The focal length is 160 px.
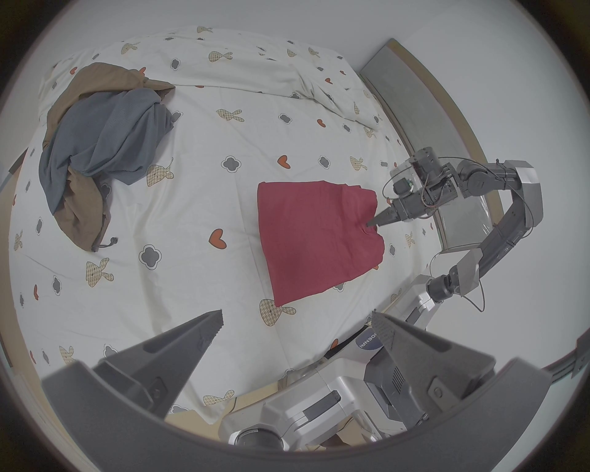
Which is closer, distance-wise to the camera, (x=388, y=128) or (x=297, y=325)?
(x=297, y=325)

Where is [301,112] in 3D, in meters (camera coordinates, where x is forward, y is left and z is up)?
(0.482, -0.023, 0.448)

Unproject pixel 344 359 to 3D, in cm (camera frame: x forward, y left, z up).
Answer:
(30.2, -11.3, -28.2)

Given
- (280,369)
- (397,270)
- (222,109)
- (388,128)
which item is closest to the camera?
(280,369)

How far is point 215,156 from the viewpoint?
0.33 metres

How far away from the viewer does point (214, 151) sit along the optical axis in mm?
334

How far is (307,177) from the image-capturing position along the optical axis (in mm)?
432

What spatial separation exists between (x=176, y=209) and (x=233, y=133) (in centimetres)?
24.6

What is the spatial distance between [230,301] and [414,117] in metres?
1.30

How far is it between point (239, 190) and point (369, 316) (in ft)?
1.64

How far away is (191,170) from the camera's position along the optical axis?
0.30 metres

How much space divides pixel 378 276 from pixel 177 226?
0.57 metres

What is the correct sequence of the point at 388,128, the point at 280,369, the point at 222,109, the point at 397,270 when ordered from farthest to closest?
the point at 388,128, the point at 397,270, the point at 222,109, the point at 280,369

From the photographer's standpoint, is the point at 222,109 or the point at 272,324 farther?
the point at 222,109

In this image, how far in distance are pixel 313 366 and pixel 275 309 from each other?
7.72 inches

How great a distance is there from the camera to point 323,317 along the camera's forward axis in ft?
1.22

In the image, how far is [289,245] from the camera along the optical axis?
33.0 centimetres

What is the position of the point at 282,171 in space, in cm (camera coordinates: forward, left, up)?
(40.1, 3.3, 17.1)

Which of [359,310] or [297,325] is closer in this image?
[297,325]

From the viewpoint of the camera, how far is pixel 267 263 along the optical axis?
30.8cm

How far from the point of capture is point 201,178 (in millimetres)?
313

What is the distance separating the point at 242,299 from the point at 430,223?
1.01 meters

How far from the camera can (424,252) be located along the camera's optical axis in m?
0.65
